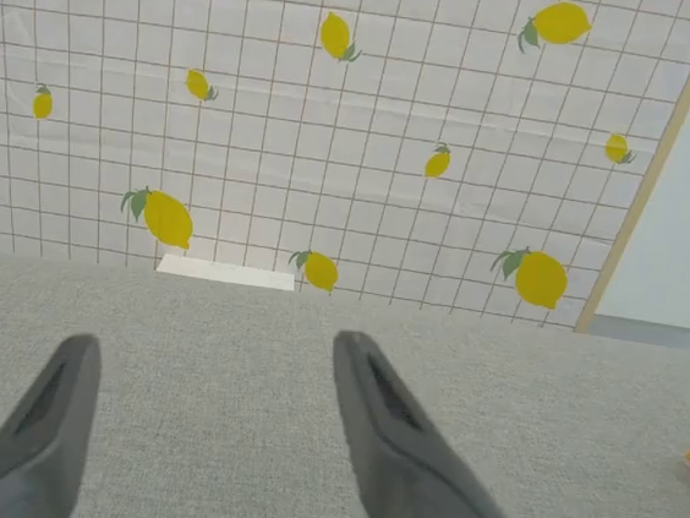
Which is farther out, the point at x=104, y=307 or the lemon-patterned panel seen at x=244, y=99?
The lemon-patterned panel seen at x=244, y=99

From the camera, how far is the point at x=548, y=99 in cm?
91.4 cm

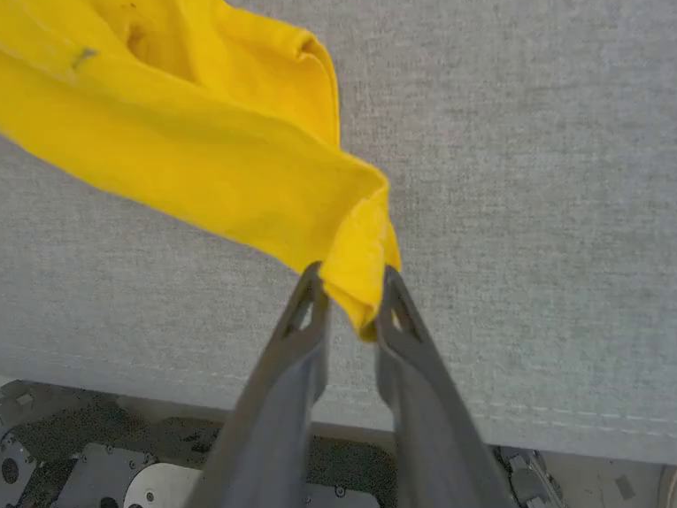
From the camera, how far is the point at x=93, y=65 in cm?
11.8 cm

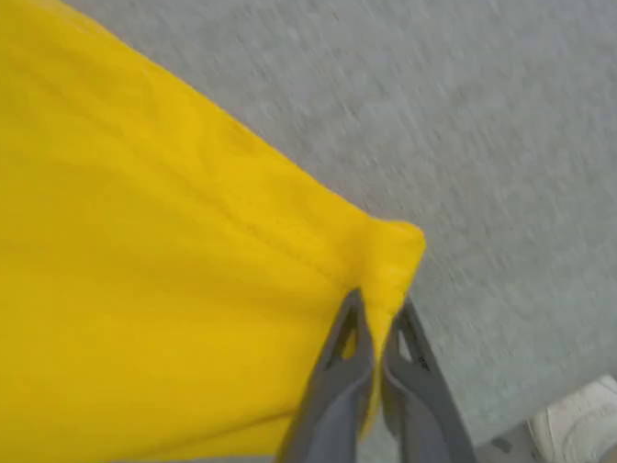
From the camera, how far is the point at x=169, y=30 in cm?
13.0 cm

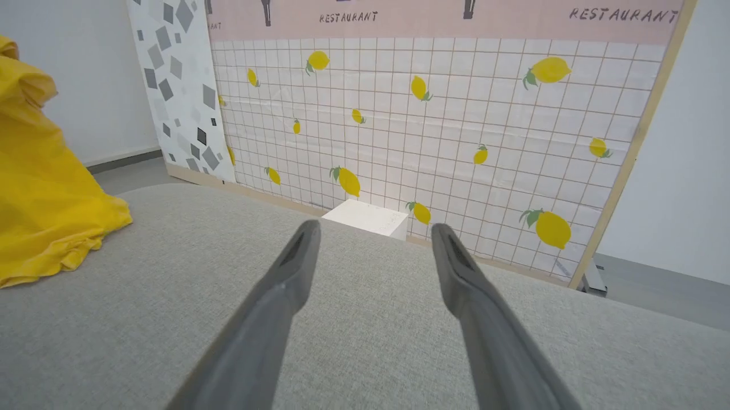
From the camera, how far is the tiled wall panel seen at x=456, y=113 in cm?
69.1 cm

